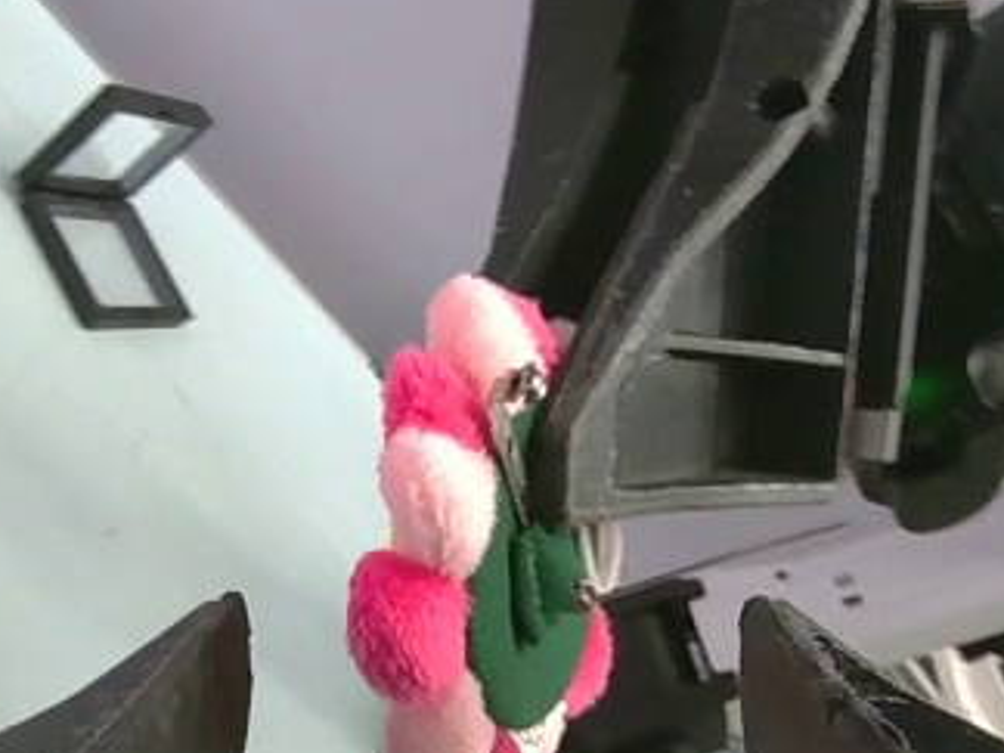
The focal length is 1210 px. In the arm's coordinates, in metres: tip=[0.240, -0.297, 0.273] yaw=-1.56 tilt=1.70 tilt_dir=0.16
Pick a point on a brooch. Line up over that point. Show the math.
Brooch: pixel (472, 565)
Where the gripper would land: (491, 629)
Error right in the picture ≈ -0.017 m
Error up in the picture ≈ -0.011 m (measured parallel to the ground, though from here the point appears above the landing spot)
Picture right, in the arm's axes = (cos(yaw), sin(yaw)) = (cos(-1.56), sin(-1.56)) = (0.011, -1.000)
Picture up, in the arm's axes = (-sin(yaw), cos(yaw)) = (1.000, 0.011)
Move = error right * picture right + error up * picture up = -0.017 * (0.011, -1.000) + (-0.011) * (1.000, 0.011) = (-0.011, 0.017) m
Goal = tip + move = (0.240, -0.297) + (-0.011, 0.017) = (0.229, -0.280) m
Length of the move = sqrt((-0.011)^2 + 0.017^2) = 0.02025 m
Lined up already (within 0.02 m)? 0.02025 >= 0.02, so no
